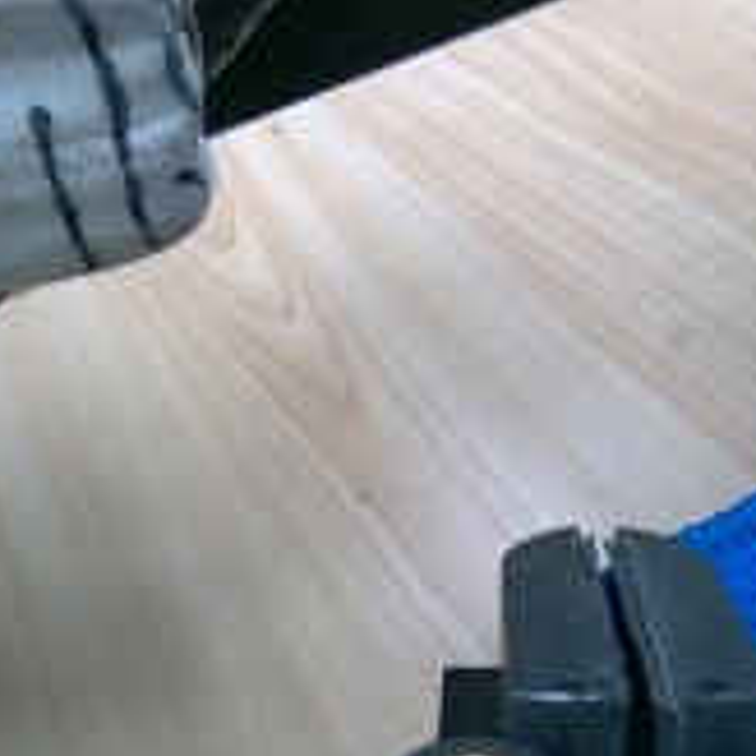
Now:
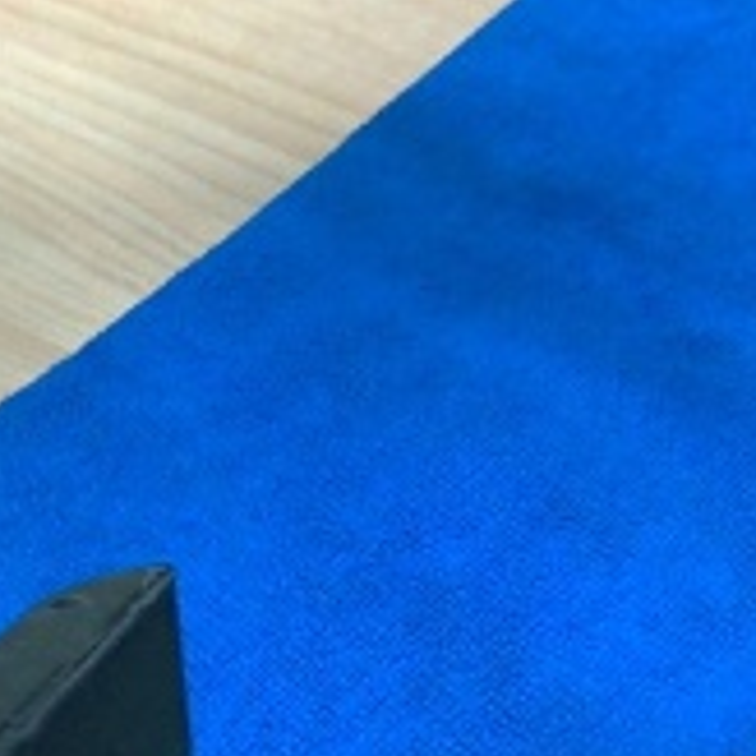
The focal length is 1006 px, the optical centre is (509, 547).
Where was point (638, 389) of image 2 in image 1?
out of view
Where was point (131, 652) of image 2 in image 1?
on the gripper
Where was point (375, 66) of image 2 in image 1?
out of view
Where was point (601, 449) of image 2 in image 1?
out of view
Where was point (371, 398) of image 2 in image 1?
out of view
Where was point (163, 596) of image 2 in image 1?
on the gripper
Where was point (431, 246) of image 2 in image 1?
out of view
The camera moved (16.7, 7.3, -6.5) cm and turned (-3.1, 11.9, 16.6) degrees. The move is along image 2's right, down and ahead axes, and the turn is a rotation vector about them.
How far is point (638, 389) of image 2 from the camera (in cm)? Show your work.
Match in image 1: out of view, so can't triangulate
Depth ≈ 18.1 cm
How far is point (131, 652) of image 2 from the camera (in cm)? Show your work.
Match in image 1: it moves with the camera, so can't triangulate
Depth ≈ 8.4 cm
